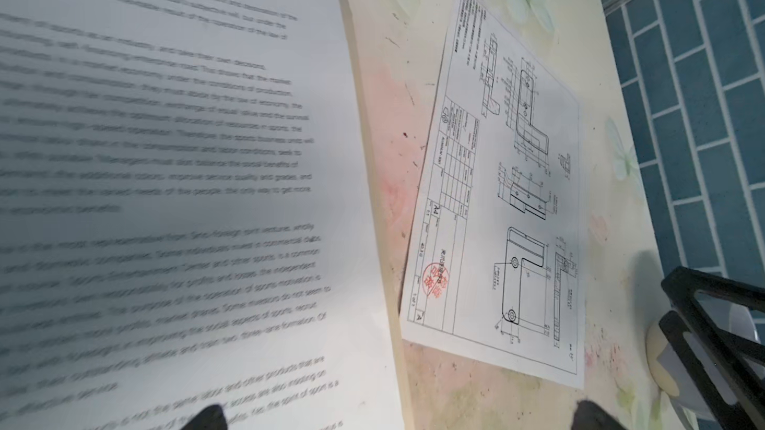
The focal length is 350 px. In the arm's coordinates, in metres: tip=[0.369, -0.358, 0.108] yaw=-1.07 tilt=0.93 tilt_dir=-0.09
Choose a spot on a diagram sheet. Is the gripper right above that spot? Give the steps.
Diagram sheet: pixel (492, 300)
Going straight down, the gripper lands at: (277, 372)
Error right in the picture ≈ 0.159 m
Error up in the picture ≈ 0.033 m
Picture right, in the arm's axes = (cos(yaw), sin(yaw)) = (cos(-1.07), sin(-1.07)) = (0.480, -0.877)
Picture up, in the arm's axes = (-sin(yaw), cos(yaw)) = (0.877, 0.480)
Move = error right · picture right + error up · picture up = 0.159 · (0.480, -0.877) + 0.033 · (0.877, 0.480) = (0.105, -0.124) m
Target = tip + move = (0.369, -0.358) + (0.105, -0.124) = (0.474, -0.482) m
Length of the move = √(0.105² + (-0.124)²) = 0.162 m
Lined up (within 0.02 m)? 0.162 ≥ 0.02, so no
